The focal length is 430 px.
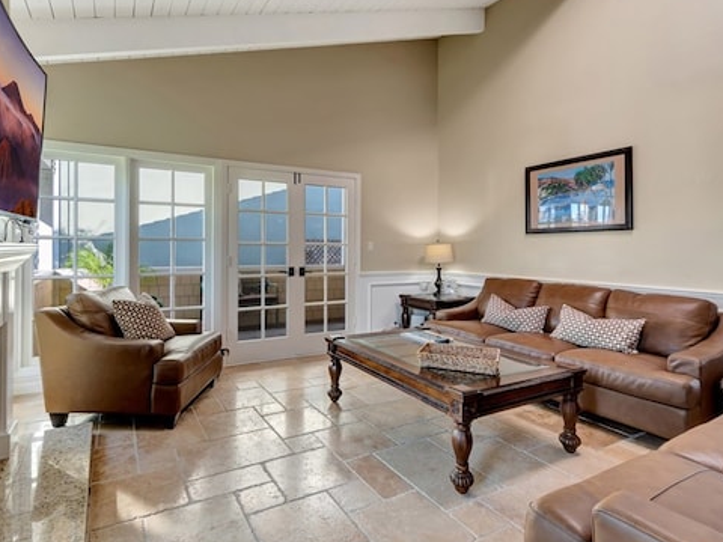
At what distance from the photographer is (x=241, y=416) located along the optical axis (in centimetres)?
295

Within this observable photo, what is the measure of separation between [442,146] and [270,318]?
2.96 metres

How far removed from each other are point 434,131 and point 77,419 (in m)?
4.68

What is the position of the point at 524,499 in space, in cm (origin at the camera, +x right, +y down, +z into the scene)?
(75, 105, 208)

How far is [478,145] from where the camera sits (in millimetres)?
4861

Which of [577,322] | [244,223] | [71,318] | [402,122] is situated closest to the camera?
[71,318]

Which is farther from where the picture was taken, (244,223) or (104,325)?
(244,223)

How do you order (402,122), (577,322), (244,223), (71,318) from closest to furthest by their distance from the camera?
(71,318), (577,322), (244,223), (402,122)

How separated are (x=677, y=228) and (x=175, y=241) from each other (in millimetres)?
4154

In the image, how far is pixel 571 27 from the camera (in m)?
3.91

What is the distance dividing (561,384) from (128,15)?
12.2 ft

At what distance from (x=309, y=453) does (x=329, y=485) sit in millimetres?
330

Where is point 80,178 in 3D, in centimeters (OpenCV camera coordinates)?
(-237, -78, 351)

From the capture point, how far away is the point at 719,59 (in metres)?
3.03

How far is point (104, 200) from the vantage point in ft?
11.9

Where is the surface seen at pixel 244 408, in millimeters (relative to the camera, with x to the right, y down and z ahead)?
(-836, 975, 3085)

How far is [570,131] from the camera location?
396 cm

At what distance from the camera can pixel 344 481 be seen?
7.18 ft

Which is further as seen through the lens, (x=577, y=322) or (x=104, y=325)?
(x=577, y=322)

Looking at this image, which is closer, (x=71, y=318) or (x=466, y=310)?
(x=71, y=318)

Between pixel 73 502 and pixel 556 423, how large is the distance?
275cm

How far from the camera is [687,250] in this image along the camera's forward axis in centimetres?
327

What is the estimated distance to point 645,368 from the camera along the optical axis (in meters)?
2.76
